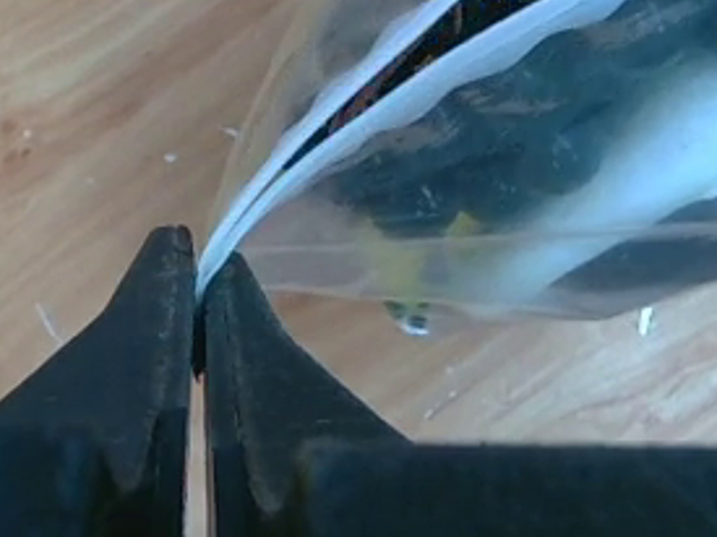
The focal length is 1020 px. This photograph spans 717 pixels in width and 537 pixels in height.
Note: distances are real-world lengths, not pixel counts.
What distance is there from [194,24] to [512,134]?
7.67 inches

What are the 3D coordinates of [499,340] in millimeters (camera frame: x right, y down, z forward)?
(45, 22, 348)

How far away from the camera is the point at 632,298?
22.7 centimetres

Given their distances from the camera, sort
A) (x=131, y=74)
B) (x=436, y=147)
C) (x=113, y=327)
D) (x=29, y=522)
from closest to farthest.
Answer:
(x=29, y=522) < (x=113, y=327) < (x=436, y=147) < (x=131, y=74)

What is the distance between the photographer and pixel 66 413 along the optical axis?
0.084 meters

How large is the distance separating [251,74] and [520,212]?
17.9 centimetres

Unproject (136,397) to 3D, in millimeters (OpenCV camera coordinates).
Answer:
(-19, 11, 88)

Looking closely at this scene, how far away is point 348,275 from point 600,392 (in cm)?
17.3

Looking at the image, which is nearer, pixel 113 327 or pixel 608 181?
pixel 113 327

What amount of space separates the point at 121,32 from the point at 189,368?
0.270 m

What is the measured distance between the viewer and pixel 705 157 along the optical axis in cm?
19.1

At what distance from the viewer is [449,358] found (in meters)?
0.347

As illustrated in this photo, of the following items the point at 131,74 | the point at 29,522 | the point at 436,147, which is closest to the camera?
the point at 29,522

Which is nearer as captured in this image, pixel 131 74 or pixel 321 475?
pixel 321 475

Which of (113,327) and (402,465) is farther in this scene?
(113,327)

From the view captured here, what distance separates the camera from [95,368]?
94 mm

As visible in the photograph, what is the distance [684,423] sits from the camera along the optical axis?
1.152 ft

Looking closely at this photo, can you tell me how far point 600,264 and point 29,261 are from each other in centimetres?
20.5

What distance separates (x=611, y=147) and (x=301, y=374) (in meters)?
0.109

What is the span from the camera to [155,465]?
0.242ft

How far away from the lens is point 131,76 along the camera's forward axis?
34.6 centimetres

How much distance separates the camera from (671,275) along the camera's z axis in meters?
0.221

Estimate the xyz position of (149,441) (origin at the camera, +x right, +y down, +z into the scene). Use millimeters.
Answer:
(-16, 13, 78)
